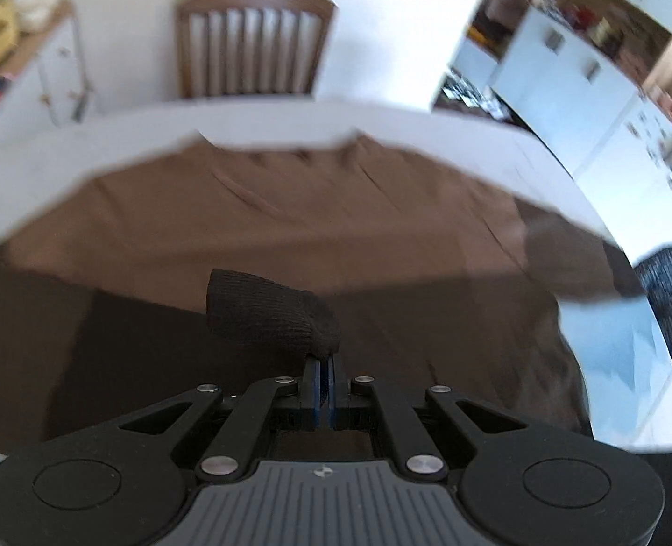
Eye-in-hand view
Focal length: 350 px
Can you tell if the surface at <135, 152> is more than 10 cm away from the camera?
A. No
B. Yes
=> B
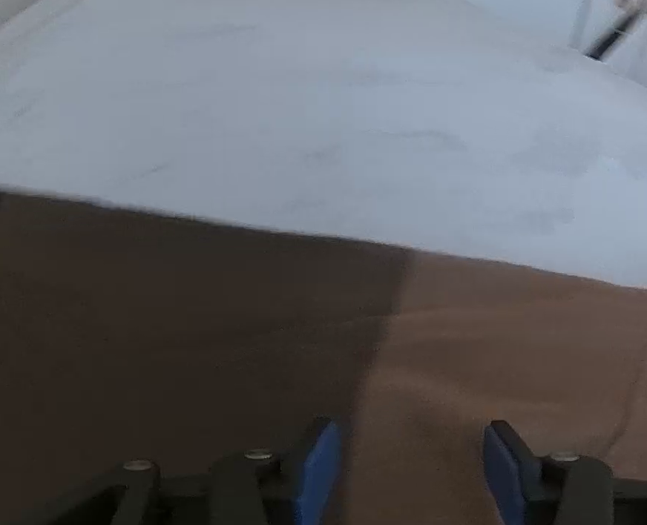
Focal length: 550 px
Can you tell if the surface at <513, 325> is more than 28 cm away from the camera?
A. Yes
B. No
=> B
